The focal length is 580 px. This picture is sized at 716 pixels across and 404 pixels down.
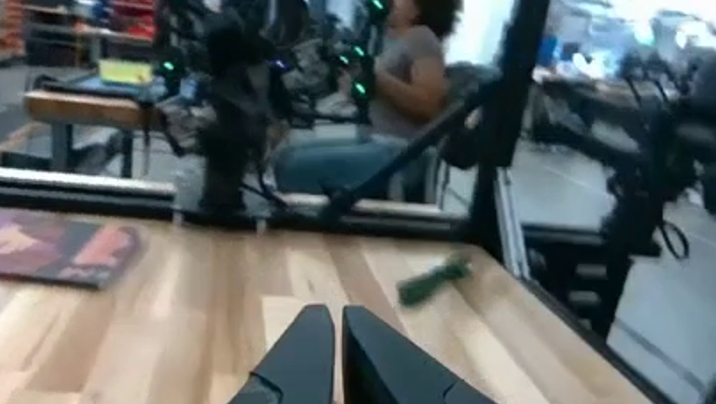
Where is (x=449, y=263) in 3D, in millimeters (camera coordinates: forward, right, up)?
(713, 109, -75)

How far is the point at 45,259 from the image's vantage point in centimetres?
54.1

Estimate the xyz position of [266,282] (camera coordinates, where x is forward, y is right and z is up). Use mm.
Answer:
(592, -96, -85)

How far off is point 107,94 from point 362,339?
182.8cm

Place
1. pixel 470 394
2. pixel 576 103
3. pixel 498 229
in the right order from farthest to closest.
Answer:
pixel 576 103
pixel 498 229
pixel 470 394

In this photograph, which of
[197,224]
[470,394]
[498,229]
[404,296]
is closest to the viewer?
[470,394]

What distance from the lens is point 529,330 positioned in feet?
1.920

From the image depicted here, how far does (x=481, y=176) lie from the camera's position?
0.802 meters

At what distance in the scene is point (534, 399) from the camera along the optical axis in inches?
18.19

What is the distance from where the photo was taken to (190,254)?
63.4 centimetres

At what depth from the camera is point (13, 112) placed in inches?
186.09

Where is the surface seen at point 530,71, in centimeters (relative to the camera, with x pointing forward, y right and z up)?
(76.6, 21.7, 16.5)

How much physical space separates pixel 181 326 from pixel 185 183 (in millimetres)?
347

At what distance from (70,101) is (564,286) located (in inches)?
54.08

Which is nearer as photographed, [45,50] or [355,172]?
[355,172]

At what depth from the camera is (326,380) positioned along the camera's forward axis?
2.90 inches

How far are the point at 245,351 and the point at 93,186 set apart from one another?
429 mm

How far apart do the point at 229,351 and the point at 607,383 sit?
1.064ft

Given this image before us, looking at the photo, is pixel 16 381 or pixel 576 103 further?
pixel 576 103

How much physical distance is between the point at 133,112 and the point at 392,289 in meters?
1.235

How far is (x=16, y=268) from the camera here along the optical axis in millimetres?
514

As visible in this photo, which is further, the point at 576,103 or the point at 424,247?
the point at 576,103

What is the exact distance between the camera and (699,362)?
254.2 centimetres
